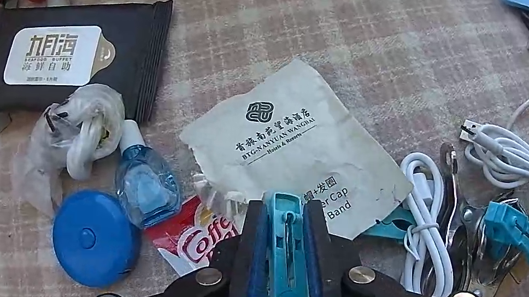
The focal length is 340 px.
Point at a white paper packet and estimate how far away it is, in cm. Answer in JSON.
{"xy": [291, 146], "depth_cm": 14.7}
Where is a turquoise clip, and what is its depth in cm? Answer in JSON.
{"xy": [286, 257], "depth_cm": 10.7}
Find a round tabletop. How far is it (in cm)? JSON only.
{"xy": [400, 36], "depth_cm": 19.2}
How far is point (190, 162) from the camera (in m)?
0.164
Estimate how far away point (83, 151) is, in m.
0.136
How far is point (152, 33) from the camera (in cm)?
18.2
